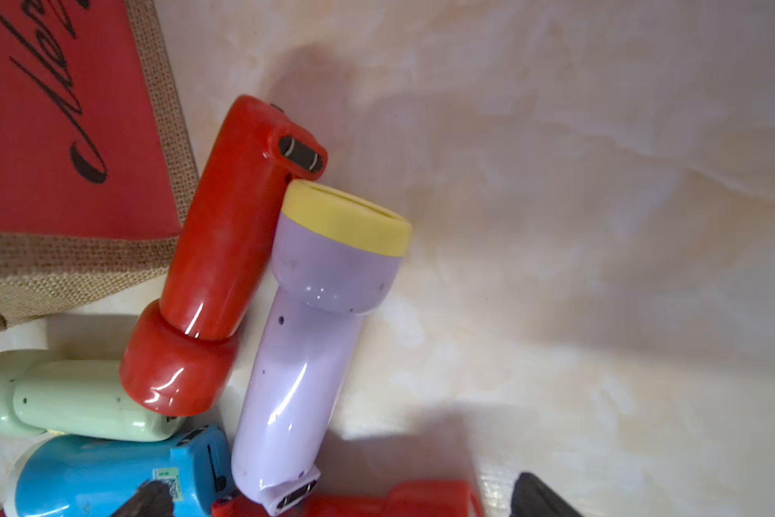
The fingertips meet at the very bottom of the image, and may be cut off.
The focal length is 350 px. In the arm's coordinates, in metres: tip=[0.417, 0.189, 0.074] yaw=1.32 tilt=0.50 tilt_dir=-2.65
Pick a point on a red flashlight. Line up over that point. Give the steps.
Red flashlight: at (186, 336)
Where the gripper would land: (394, 408)
Gap right in the image ≈ -0.079 m
Gap up in the image ≈ 0.030 m
Image right, in the arm's axes = (cos(yaw), sin(yaw)) = (cos(1.32), sin(1.32)) = (0.248, 0.969)
Image up, in the arm's axes = (-sin(yaw), cos(yaw)) = (-0.969, 0.248)
Move = gap right × image right + gap up × image up = -0.079 × (0.248, 0.969) + 0.030 × (-0.969, 0.248) = (-0.049, -0.069) m
Target = tip + move = (0.417, 0.189) + (-0.049, -0.069) = (0.368, 0.120) m
Distance to move = √((-0.049)² + (-0.069)²) = 0.085 m
Lined up before moving (within 0.02 m)? 0.085 ≥ 0.02, so no
